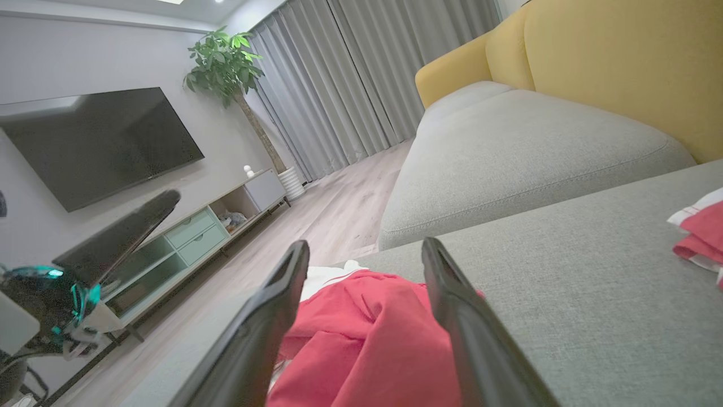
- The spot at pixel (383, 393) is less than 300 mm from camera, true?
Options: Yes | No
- Yes
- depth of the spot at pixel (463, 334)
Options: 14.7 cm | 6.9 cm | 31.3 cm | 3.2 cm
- 6.9 cm
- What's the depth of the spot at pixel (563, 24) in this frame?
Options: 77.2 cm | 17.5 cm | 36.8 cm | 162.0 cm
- 77.2 cm
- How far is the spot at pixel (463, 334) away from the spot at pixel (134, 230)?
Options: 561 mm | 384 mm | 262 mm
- 262 mm
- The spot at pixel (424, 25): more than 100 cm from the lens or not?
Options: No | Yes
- Yes
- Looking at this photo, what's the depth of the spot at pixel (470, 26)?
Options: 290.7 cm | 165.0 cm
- 290.7 cm
